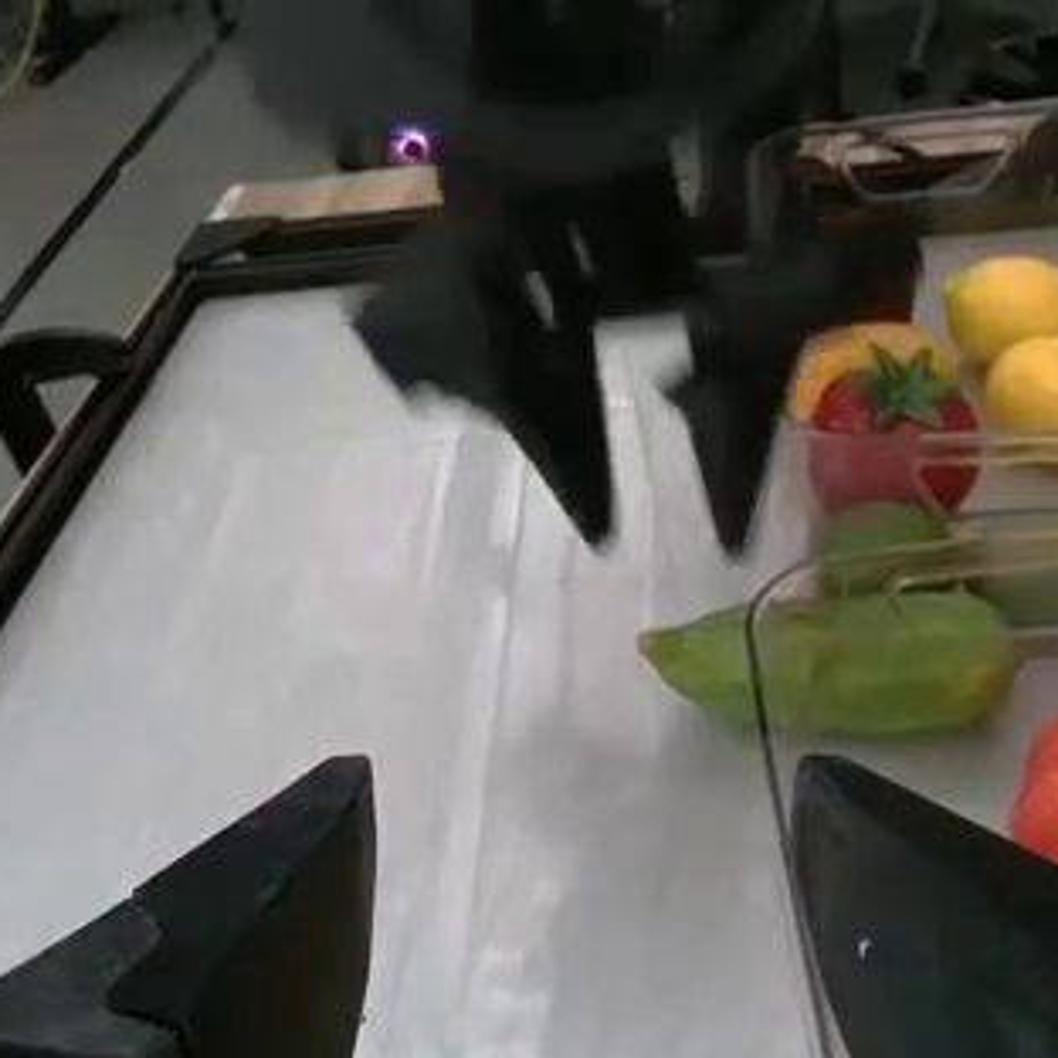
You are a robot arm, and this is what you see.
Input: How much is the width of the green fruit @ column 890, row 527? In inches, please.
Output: 1.8 in
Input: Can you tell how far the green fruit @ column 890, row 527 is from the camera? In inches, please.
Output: 15.7 in
